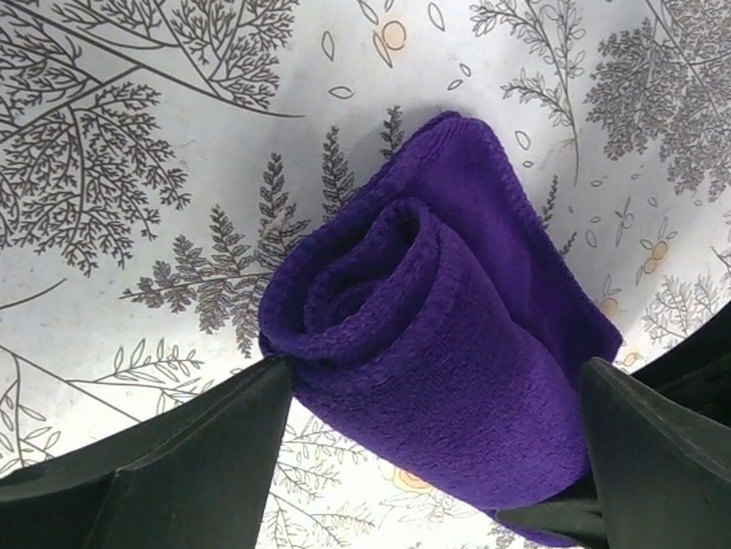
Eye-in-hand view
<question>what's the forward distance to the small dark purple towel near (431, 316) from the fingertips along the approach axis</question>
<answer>0.2 in</answer>
